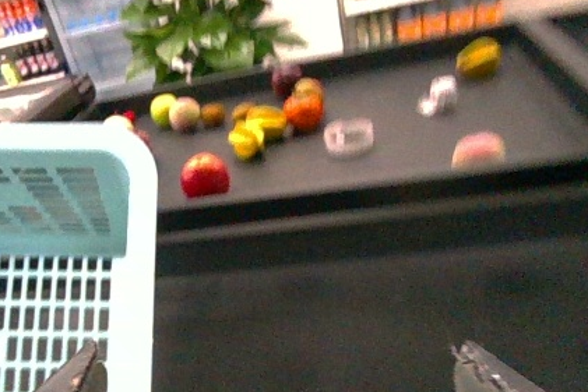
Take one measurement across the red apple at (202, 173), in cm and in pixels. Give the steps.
Real span ≈ 9.1 cm
Endpoints: (181, 177), (228, 170)
Span in pixels = √((228 - 181)² + (177 - 170)²) = 48 px
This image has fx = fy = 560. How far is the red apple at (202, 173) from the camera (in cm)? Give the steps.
Distance = focal length × real span / span in pixels = 560 × 9.1 / 48 = 106.2 cm
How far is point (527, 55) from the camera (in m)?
1.290
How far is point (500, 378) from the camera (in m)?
0.086
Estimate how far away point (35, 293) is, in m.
0.516
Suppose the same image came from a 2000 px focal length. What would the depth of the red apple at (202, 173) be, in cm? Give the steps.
Distance = focal length × real span / span in pixels = 2000 × 9.1 / 48 = 379.2 cm
